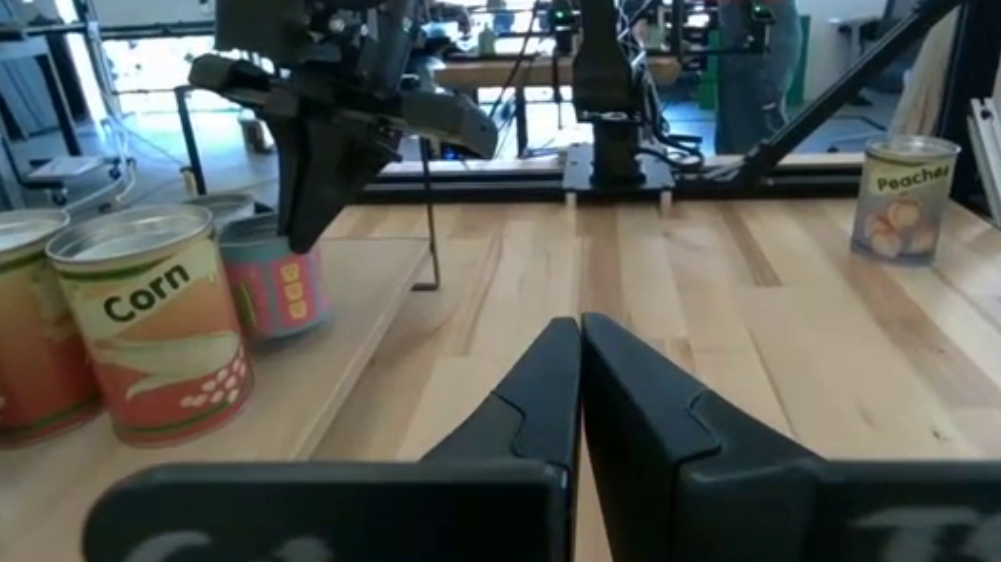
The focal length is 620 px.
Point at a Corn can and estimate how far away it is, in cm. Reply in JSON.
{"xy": [135, 257], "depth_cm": 26.1}
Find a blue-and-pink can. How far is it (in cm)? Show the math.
Pixel: (274, 276)
Opposite edges: (260, 215), (293, 334)
Apparent size = sqrt((293 - 260)^2 + (334 - 215)^2) = 123 px
Physical size ≈ 7.5 cm
Depth = focal length * physical size / apparent size = 620 * 7.5 / 123 = 37.8 cm
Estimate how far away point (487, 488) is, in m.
0.035
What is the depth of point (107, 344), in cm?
27.1
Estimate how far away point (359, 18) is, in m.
0.313
